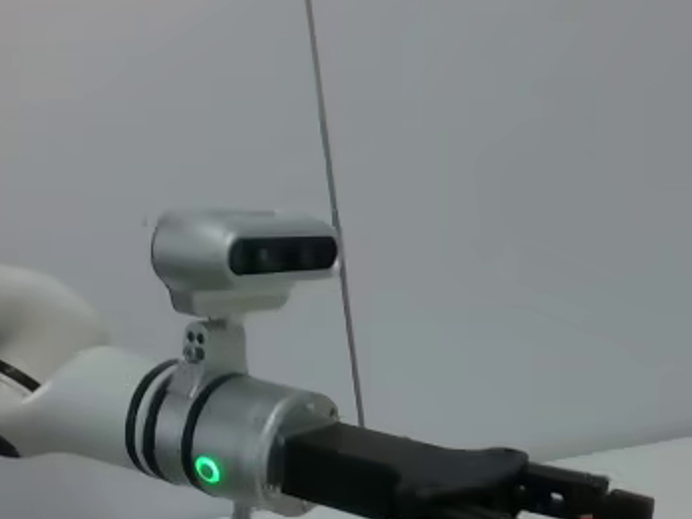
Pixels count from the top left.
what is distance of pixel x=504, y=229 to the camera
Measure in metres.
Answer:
0.91 metres
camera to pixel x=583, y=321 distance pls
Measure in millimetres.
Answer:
926 millimetres
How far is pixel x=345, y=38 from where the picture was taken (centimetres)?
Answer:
88 centimetres
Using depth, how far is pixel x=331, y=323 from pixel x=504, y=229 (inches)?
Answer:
6 inches
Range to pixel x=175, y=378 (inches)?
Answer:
23 inches
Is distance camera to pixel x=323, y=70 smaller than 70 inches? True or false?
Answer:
true
